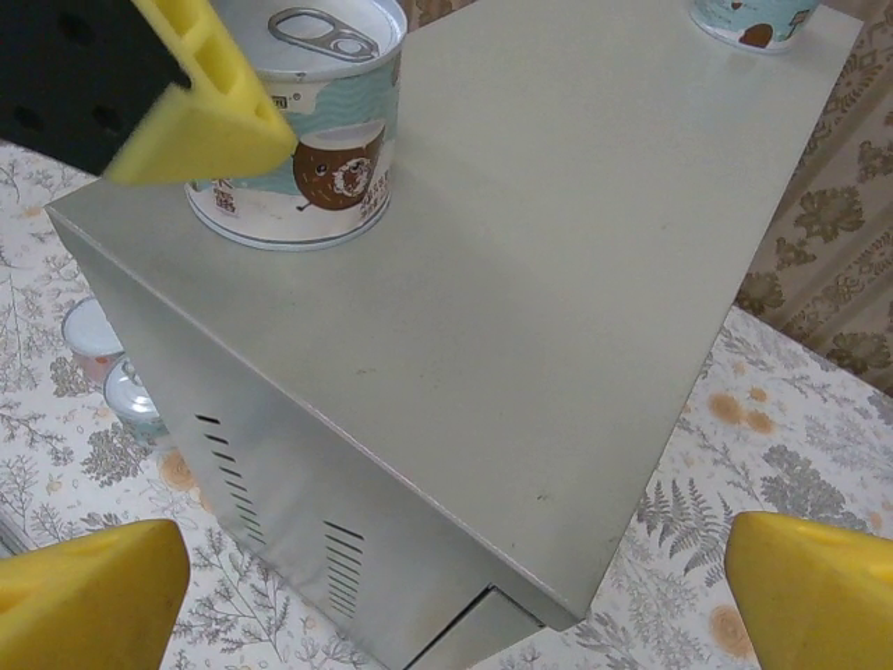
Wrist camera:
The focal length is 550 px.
Question: In end-effector terms, how much left/right and up/down until the tool tip points at the light-blue can @ (768, 27) in centimetres? Roughly is fine. Leave out the unit. Count right and up as positive.
Answer: (+20, +10)

Question: Measured only along the gripper's pointing direction, how far away from the fingertips is the light-blue can @ (768, 27) in centimetres? Roughly is fine. Leave out the unit.
Answer: 32

